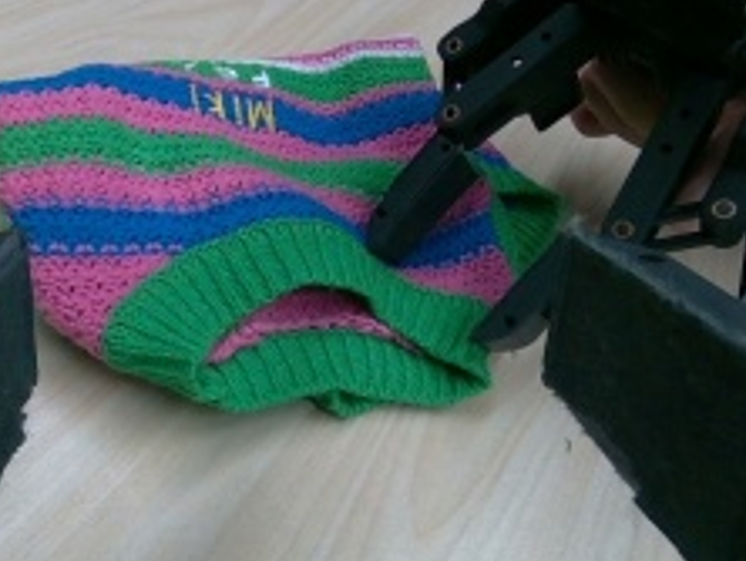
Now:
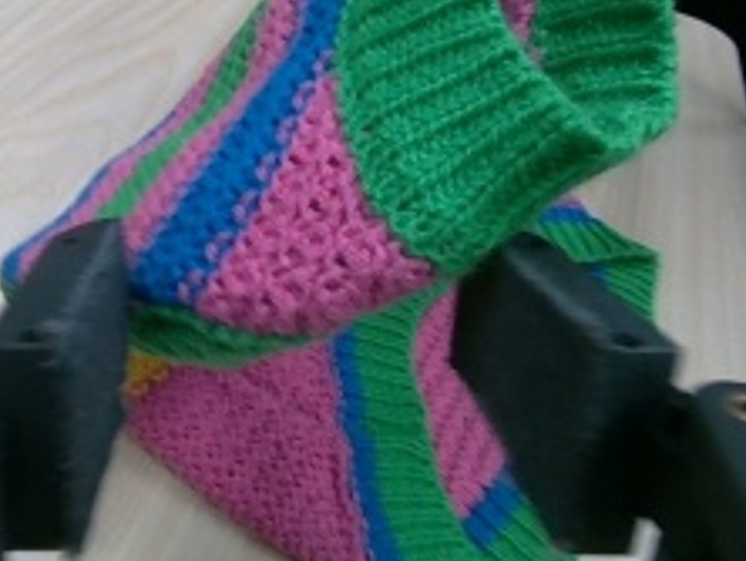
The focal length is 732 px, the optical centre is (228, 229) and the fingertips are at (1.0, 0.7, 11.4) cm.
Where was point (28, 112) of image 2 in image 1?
[134, 18]
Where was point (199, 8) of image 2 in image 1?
out of view
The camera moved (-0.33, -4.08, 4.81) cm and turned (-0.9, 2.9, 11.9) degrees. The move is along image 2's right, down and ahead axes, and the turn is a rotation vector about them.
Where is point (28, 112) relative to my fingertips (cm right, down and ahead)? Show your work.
In image 1: (134, 18)
Lens distortion: small
With the camera's turn undone = (134, 18) rotated by (0.9, -2.9, -11.9) degrees = (52, 32)
Parallax in y = 32 - 112 = -80 px
Pixels from centre = 32 - 229 = -197 px
Depth = (focal length × move down - pixels from centre × move ahead) / parallax = (732 × (-4.08) - (-197) × 4.81) / (-80) = (-2986.56 - (-947.57)) / (-80) = -2038.99 / (-80) = 25.5 cm
Right of the camera = (x - centre x) × depth / focal length = (28 - 228) × 25.5 / 732 = -7.0 cm
Down from the camera = (y - centre y) × depth / focal length = (112 - 229) × 25.5 / 732 = -4.1 cm
From the fingertips = (right, down, depth) - fingertips = (-7.0, -4.1, 25.5) - (1.0, 0.7, 11.4) = (-8.0, -4.8, 14.1) cm
Between the fingers? no
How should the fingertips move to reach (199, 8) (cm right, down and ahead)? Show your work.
In image 1: out of view, so can't triangulate
Depth by eye ≈ 32.6 cm
Right of the camera = (x - centre x) × depth / focal length = (199 - 228) × 32.6 / 732 = -1.3 cm
Down from the camera = (y - centre y) × depth / focal length = (8 - 229) × 32.6 / 732 = -9.8 cm
From the fingertips = (right, down, depth) - fingertips = (-1.3, -9.8, 32.6) - (1.0, 0.7, 11.4) = (-2.3, -10.5, 21.2) cm
Between the fingers? no
